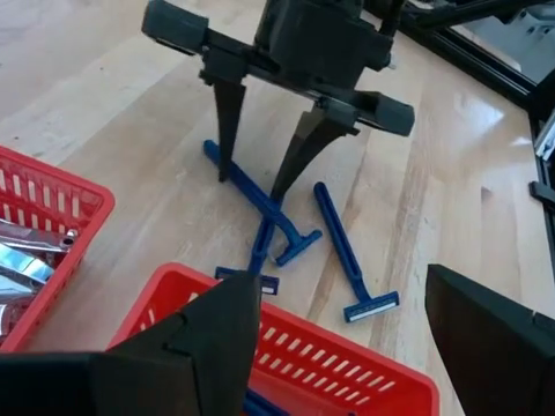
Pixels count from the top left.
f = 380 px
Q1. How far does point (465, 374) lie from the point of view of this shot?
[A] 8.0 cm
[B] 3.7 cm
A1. [A]

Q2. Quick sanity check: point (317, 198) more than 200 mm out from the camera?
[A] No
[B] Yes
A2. [B]

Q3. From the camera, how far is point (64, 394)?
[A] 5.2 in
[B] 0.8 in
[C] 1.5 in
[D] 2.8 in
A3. [C]

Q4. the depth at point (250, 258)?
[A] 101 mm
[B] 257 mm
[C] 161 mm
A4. [B]

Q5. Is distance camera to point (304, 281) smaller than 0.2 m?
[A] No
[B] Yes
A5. [A]

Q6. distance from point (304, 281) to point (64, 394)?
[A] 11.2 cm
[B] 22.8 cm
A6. [B]

